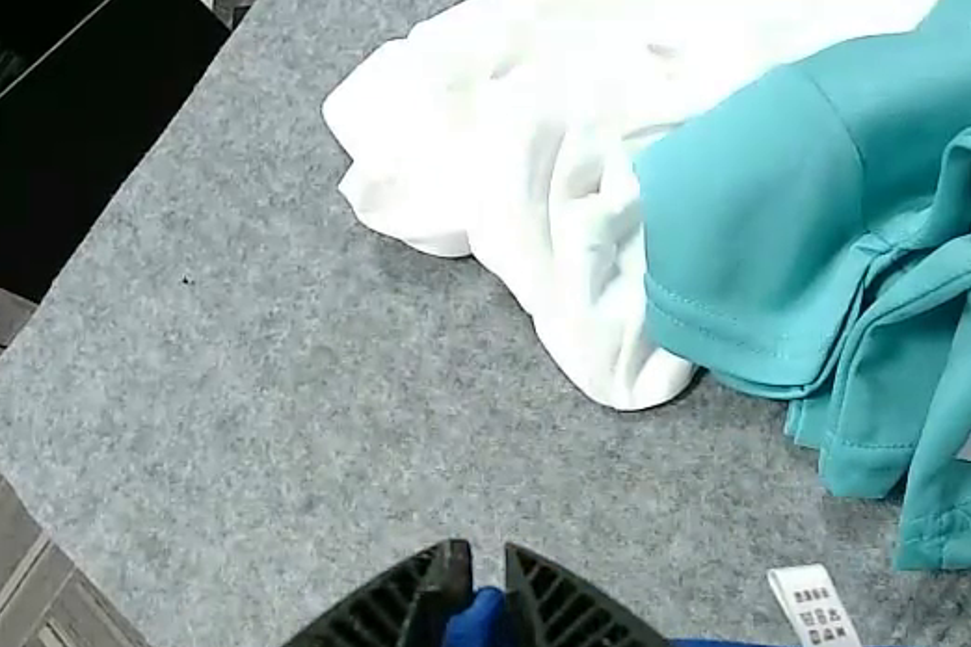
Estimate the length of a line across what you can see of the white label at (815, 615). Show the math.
Physical size ~ 1.6 cm
Edges: (793, 626), (842, 603)
Size in the image = sqrt((842 - 793)**2 + (626 - 603)**2) = 54 px
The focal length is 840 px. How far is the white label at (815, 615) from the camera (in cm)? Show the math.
Depth = focal length * physical size / size in the image = 840 * 1.6 / 54 = 24.9 cm
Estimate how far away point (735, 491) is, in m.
0.269
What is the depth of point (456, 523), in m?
0.308
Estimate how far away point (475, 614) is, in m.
0.124
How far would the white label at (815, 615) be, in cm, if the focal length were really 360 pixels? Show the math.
Depth = focal length * physical size / size in the image = 360 * 1.6 / 54 = 10.7 cm
